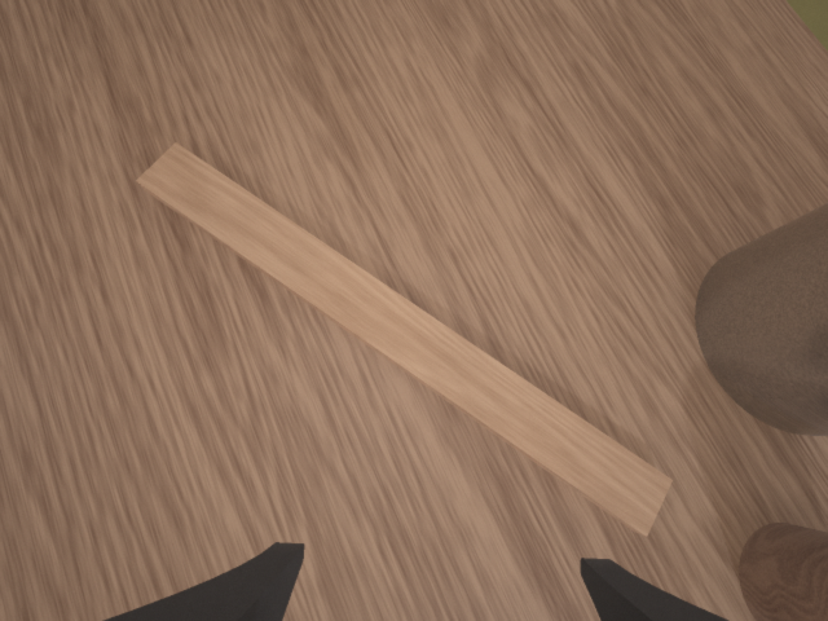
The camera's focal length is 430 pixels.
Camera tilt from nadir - 16°
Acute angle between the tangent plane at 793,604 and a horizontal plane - 90°
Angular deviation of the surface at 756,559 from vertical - 0°
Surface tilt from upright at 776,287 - 0°
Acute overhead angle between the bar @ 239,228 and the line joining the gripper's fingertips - 32°
